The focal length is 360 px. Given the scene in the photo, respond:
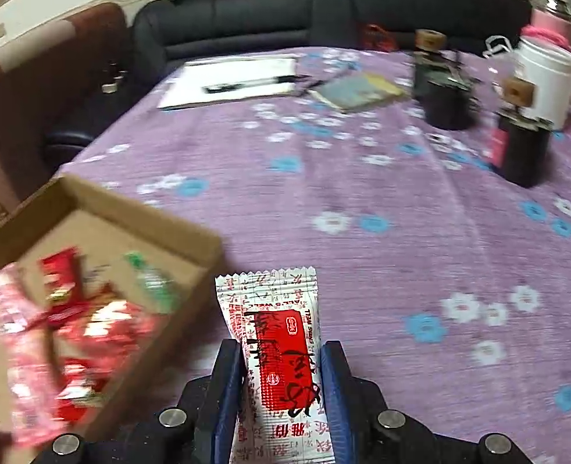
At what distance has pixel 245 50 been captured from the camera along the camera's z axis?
130.5 centimetres

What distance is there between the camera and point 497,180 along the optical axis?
28.4 centimetres

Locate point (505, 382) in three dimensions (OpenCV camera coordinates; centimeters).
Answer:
(12.6, 8.3, 16.2)

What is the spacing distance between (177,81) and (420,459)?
60.1 cm

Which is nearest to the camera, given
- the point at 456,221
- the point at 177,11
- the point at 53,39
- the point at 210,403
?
the point at 210,403

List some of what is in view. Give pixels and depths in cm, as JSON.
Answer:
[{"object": "booklet", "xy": [360, 89], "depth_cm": 44.1}, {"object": "white canister", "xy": [546, 88], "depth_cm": 32.6}, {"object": "open cardboard box", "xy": [144, 210], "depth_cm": 24.0}]

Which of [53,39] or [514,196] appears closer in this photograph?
[514,196]

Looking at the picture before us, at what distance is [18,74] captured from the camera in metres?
0.92

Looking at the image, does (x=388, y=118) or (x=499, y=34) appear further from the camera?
(x=499, y=34)

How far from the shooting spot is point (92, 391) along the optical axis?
16.2 cm

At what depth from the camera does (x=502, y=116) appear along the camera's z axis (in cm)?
26.7

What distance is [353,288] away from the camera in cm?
22.2

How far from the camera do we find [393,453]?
0.221 ft

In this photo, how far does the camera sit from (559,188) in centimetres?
27.4

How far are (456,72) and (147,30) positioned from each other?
143.2cm

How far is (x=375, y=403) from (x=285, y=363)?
39 millimetres

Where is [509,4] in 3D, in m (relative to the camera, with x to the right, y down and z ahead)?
(0.922, -0.963, 1.039)

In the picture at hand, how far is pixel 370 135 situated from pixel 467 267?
7.54 inches
